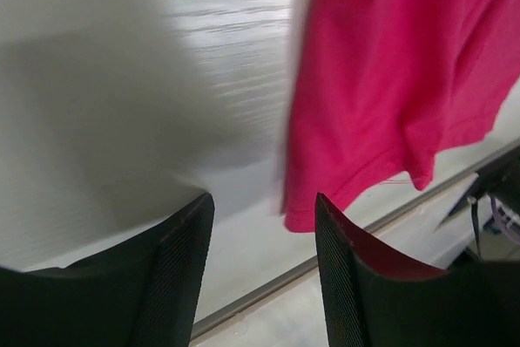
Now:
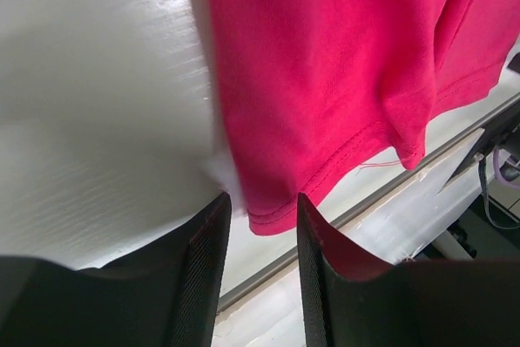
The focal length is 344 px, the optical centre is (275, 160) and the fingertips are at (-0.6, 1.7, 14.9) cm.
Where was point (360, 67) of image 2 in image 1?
[390, 97]
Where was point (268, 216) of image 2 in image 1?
[306, 212]
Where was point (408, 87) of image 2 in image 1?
[427, 115]
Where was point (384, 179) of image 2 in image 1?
[391, 206]
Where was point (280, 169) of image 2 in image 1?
[321, 171]
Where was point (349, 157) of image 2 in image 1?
[371, 174]
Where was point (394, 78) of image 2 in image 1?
[416, 108]
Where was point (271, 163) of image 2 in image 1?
[316, 164]
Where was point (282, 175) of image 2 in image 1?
[320, 178]
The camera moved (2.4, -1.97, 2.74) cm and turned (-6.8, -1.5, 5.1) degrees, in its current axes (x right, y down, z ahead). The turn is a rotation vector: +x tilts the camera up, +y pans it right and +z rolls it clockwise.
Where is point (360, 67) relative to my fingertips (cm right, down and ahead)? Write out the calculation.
In image 1: (390, 97)
Lens distortion: small
With the camera's turn undone = (390, 97) rotated by (6.8, 1.5, -5.1) degrees = (396, 42)
Parallax in x = 396 - 360 = 36 px
Pixels from centre = 396 - 275 = 121 px
Depth = (focal length * move right - pixels from centre * move ahead) / parallax = (344 * 2.4 - 121 * 2.74) / 36 = (825.6 - 331.54) / 36 = 494.06 / 36 = 13.7 cm
Right of the camera = (x - centre x) * depth / focal length = (360 - 275) * 13.7 / 344 = 3.4 cm
Down from the camera = (y - centre y) * depth / focal length = (67 - 160) * 13.7 / 344 = -3.7 cm
Offset = (right, down, depth) - fingertips = (3.4, -3.7, 13.7) - (-0.6, 1.7, 14.9) = (4.0, -5.4, -1.2) cm
Between the fingers? no
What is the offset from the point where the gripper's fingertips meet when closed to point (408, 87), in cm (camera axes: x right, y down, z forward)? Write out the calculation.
In image 1: (427, 115)
Lens distortion: small
With the camera's turn undone = (427, 115) rotated by (6.8, 1.5, -5.1) degrees = (435, 57)
Parallax in y = 57 - 87 = -30 px
Pixels from centre = 57 - 160 = -103 px
Depth = (focal length * move down - pixels from centre * move ahead) / parallax = (344 * (-1.97) - (-103) * 2.74) / (-30) = (-677.68 - (-282.22)) / (-30) = -395.46 / (-30) = 13.2 cm
Right of the camera = (x - centre x) * depth / focal length = (408 - 275) * 13.2 / 344 = 5.1 cm
Down from the camera = (y - centre y) * depth / focal length = (87 - 160) * 13.2 / 344 = -2.8 cm
Offset = (right, down, depth) - fingertips = (5.1, -2.8, 13.2) - (-0.6, 1.7, 14.9) = (5.7, -4.5, -1.7) cm
Between the fingers? no
